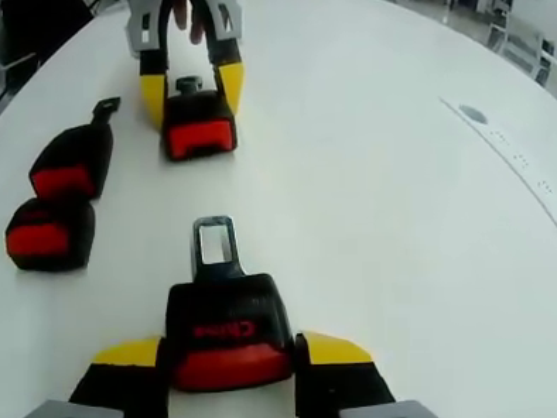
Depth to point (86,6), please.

Approximately 73.3 centimetres.

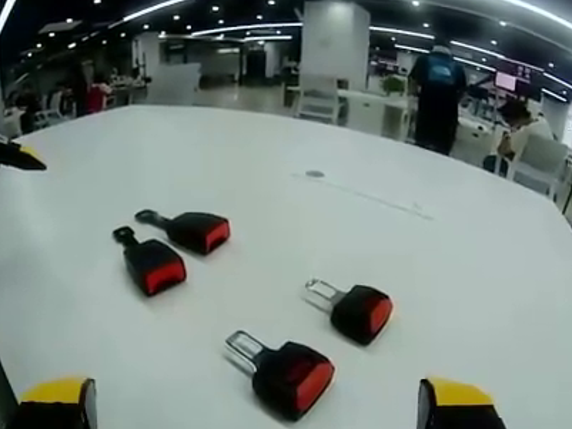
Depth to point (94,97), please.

Approximately 395.5 centimetres.

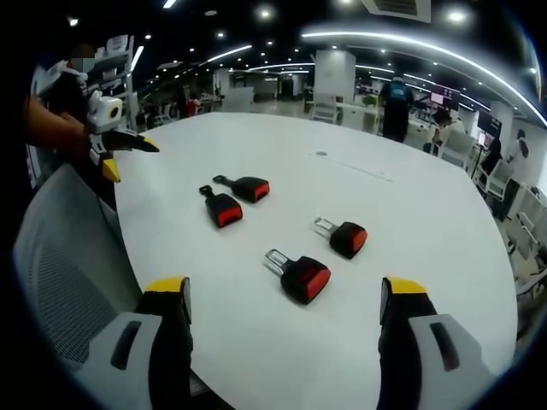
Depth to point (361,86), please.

Approximately 425.6 centimetres.

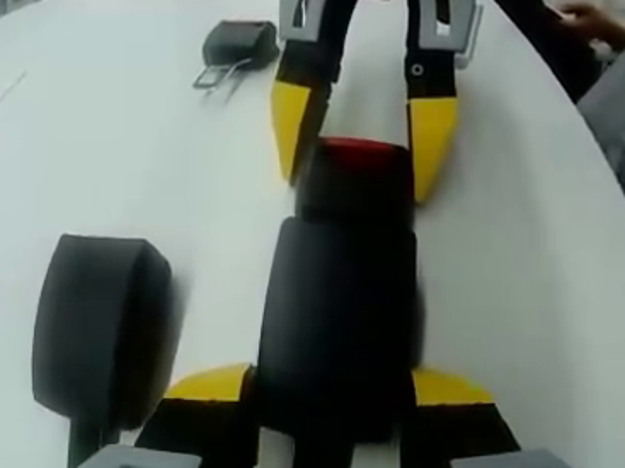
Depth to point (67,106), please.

Approximately 24.3 centimetres.

